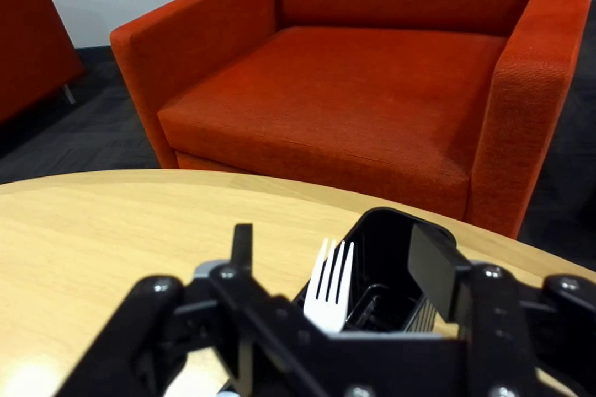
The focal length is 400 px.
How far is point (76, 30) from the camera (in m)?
2.607
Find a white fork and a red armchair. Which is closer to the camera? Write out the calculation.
White fork: pixel (326, 311), depth ≈ 22.8 cm
Red armchair: pixel (341, 111), depth ≈ 79.3 cm
Comparison: 22.8 < 79.3
Answer: white fork
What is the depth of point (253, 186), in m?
0.514
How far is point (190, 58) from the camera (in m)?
0.985
